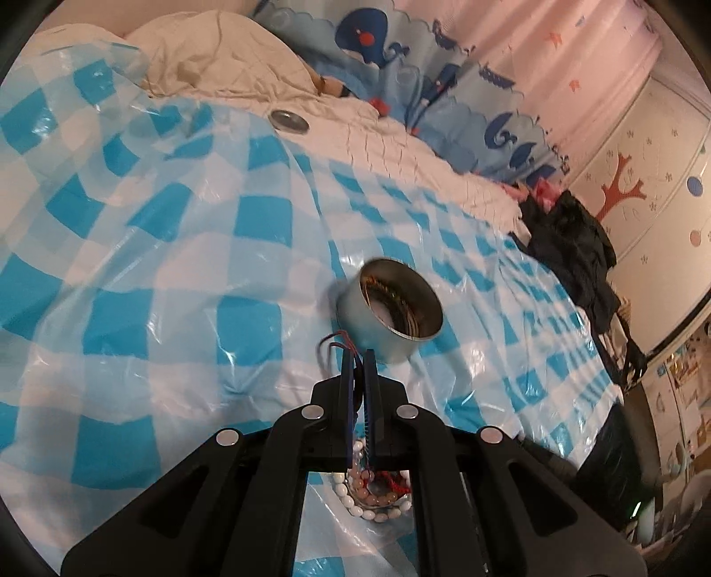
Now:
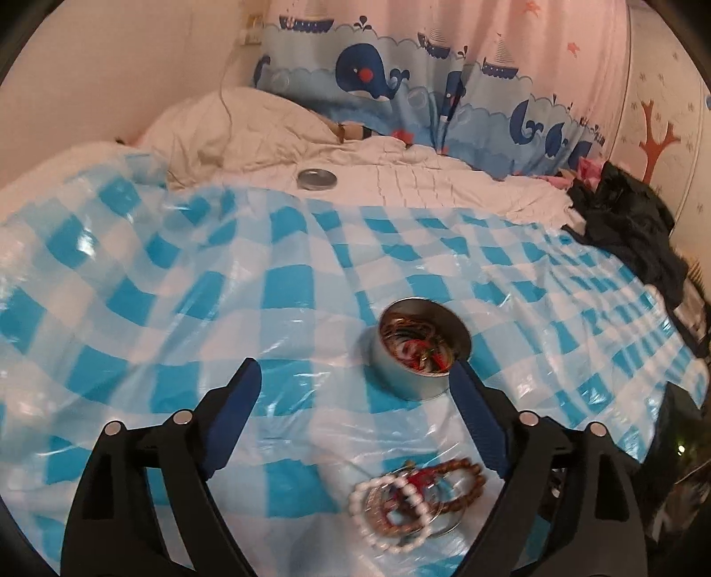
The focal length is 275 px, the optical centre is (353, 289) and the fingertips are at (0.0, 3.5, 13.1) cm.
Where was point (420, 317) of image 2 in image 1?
[391, 279]
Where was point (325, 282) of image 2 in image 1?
[303, 222]
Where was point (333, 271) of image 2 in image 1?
[310, 213]
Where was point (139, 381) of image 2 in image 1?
[73, 308]
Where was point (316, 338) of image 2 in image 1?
[290, 280]
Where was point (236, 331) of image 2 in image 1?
[202, 257]
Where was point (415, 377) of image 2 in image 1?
[394, 338]
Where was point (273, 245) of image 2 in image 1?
[249, 172]
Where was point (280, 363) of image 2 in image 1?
[247, 303]
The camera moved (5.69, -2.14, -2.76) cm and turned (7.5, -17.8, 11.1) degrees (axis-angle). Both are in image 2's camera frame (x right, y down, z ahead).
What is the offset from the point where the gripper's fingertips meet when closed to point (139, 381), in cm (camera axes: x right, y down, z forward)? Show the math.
In image 1: (73, 308)
Lens distortion: too large to triangulate
Depth by eye ≈ 19.2 cm
Right of the camera ≈ -20.3 cm
Down from the camera ≈ 8.7 cm
From the fingertips = (right, down, depth) − fingertips = (-20.3, 8.7, 19.2) − (0.0, 3.5, 13.1) = (-20.3, 5.2, 6.1) cm
Between the fingers? no
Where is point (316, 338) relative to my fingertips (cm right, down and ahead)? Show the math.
In image 1: (290, 280)
Lens distortion: small
Without the rotation = (290, 280) rotated by (-7.5, 17.8, -11.1) degrees = (379, 320)
Parallax in x = 379 − 316 = 63 px
Pixels from centre = 379 − 353 = 26 px
Depth = (focal length × move right − pixels from centre × move ahead) ÷ parallax = (275 × 5.69 − 26 × (-2.76)) ÷ 63 = (1564.75 − (-71.76)) ÷ 63 = 1636.51 ÷ 63 = 26.0 cm
Right of the camera = (x − centre x) × depth ÷ focal length = (316 − 353) × 26.0 ÷ 275 = -3.5 cm
Down from the camera = (y − centre y) × depth ÷ focal length = (338 − 289) × 26.0 ÷ 275 = 4.6 cm
From the fingertips = (right, down, depth) − fingertips = (-3.5, 4.6, 26.0) − (0.0, 3.5, 13.1) = (-3.5, 1.1, 12.9) cm
Between the fingers? no
